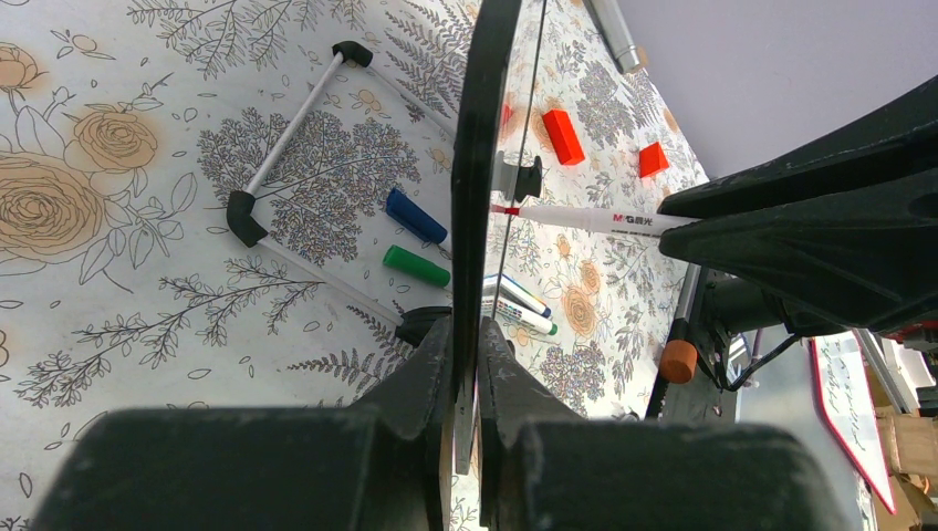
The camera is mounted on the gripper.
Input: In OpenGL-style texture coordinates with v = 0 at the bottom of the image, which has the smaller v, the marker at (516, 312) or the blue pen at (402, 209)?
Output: the marker
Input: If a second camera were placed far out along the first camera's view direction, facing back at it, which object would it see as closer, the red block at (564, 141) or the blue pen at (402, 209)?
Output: the red block
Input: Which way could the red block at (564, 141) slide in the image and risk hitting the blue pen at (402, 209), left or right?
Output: left
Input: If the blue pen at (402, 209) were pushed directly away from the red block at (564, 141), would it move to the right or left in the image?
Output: left
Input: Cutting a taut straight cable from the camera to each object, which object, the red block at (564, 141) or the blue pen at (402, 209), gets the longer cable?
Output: the red block
